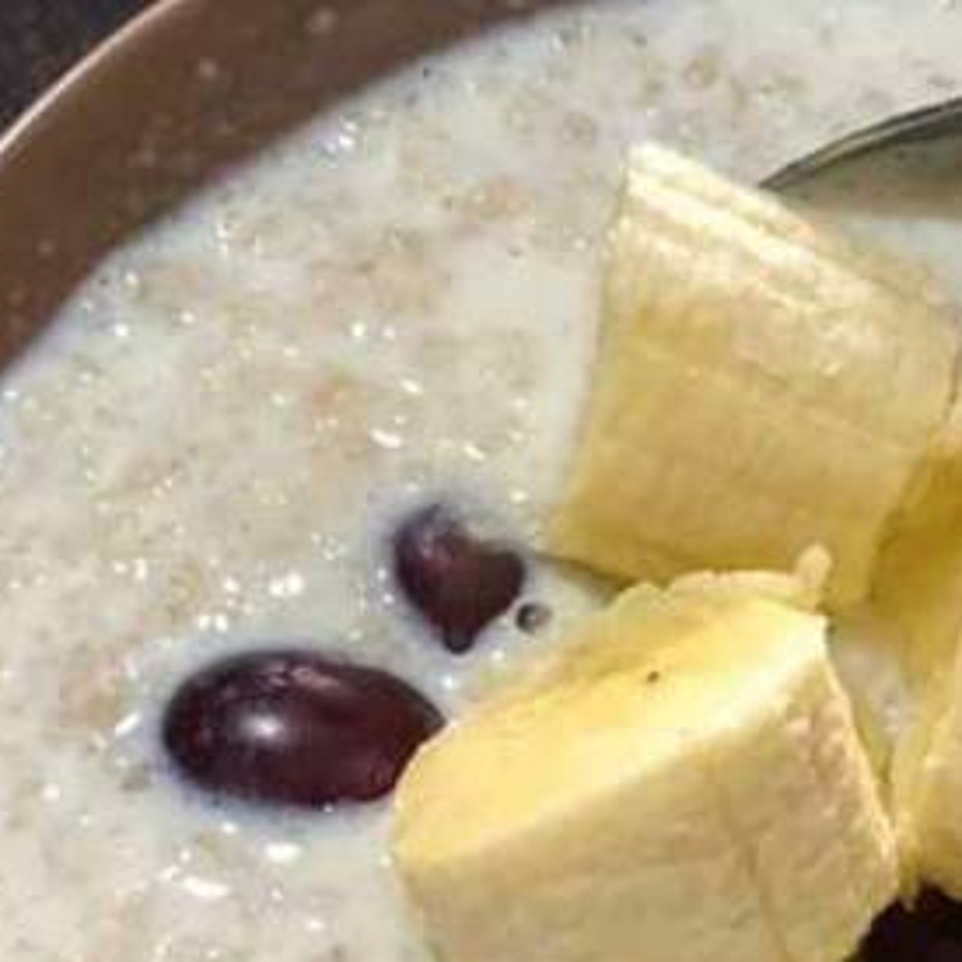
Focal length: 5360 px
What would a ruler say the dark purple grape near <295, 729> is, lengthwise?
1.9cm

